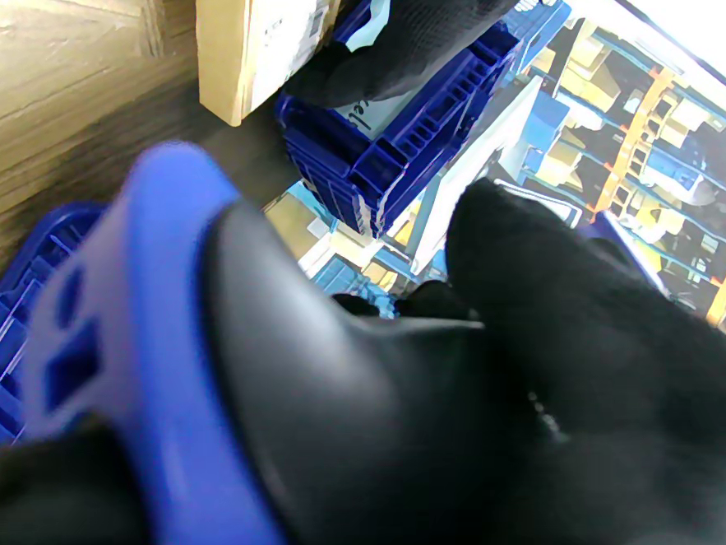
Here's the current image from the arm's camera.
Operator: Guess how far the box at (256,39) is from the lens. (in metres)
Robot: 0.241 metres
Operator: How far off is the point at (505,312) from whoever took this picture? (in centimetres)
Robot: 7.0 centimetres
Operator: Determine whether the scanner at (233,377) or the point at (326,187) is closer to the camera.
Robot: the scanner at (233,377)
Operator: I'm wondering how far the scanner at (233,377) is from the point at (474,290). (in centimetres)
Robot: 4.3 centimetres
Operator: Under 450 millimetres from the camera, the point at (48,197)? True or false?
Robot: true
